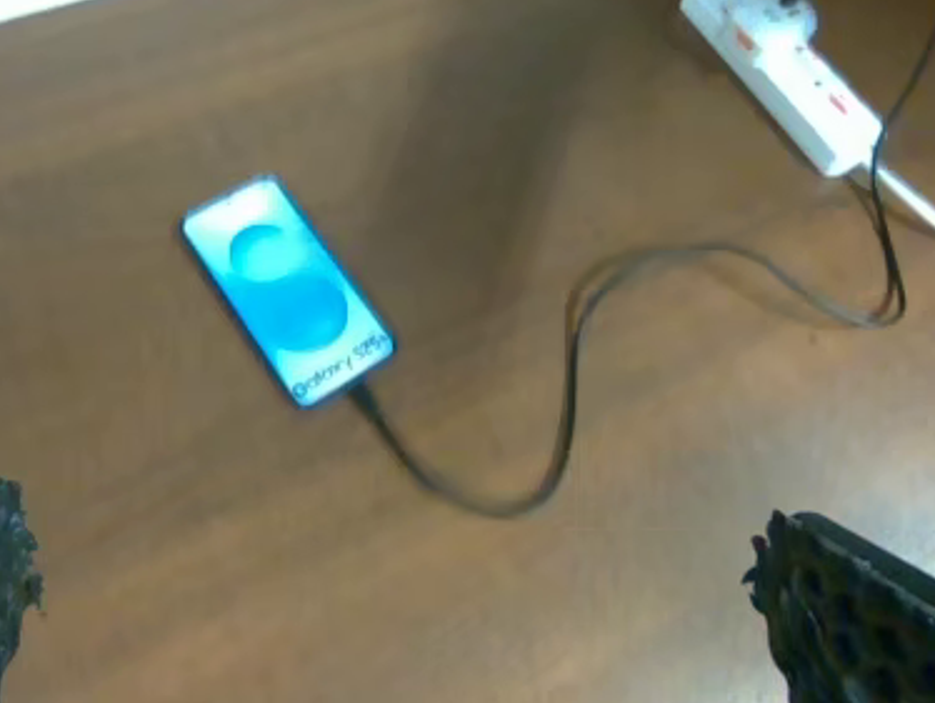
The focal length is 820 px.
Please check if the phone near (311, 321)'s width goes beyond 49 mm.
yes
